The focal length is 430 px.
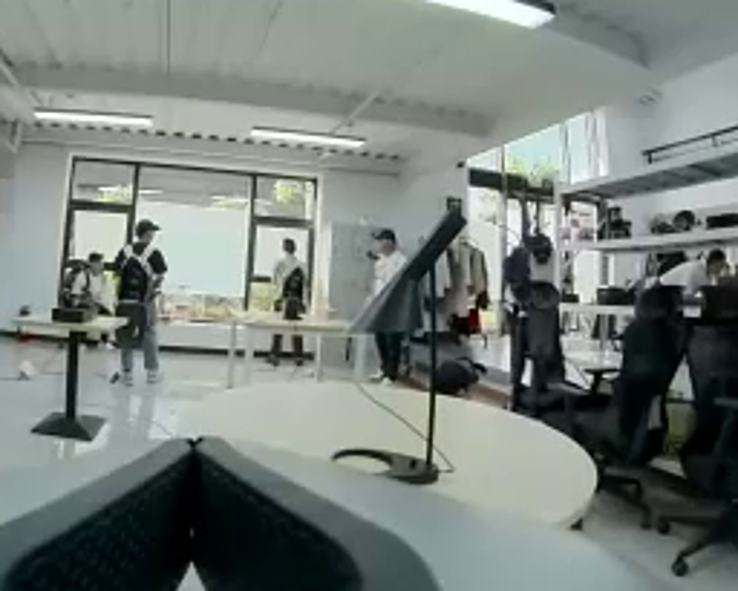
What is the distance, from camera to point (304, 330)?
288.0cm

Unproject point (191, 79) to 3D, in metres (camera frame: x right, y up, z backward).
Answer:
(-1.233, 1.620, -2.791)

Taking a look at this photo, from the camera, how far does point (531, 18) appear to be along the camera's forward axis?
182.0 centimetres

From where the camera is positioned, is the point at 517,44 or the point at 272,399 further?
the point at 517,44

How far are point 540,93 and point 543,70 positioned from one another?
363 millimetres

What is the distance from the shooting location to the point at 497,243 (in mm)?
5315

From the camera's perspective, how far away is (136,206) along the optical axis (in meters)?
3.644

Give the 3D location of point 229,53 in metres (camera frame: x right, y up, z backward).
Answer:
(-0.836, 1.610, -2.507)

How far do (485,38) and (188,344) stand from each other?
358.1cm

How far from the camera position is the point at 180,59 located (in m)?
2.493

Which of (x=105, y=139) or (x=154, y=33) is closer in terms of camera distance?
(x=154, y=33)

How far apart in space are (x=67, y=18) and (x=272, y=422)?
256.3 cm

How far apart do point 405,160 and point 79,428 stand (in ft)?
12.950

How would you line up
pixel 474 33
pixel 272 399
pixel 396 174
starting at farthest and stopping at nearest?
pixel 396 174 → pixel 474 33 → pixel 272 399

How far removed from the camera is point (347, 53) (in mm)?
2628

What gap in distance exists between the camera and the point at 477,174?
4864 millimetres

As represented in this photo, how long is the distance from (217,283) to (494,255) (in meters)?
3.182

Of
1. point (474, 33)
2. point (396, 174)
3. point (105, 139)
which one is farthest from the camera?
point (396, 174)

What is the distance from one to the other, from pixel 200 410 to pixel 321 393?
381 mm

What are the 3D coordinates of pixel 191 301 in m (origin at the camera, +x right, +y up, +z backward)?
(-1.665, -0.085, -3.947)

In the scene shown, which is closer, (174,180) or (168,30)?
(168,30)

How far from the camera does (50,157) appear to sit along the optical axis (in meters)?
3.228

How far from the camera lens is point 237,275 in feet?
13.431
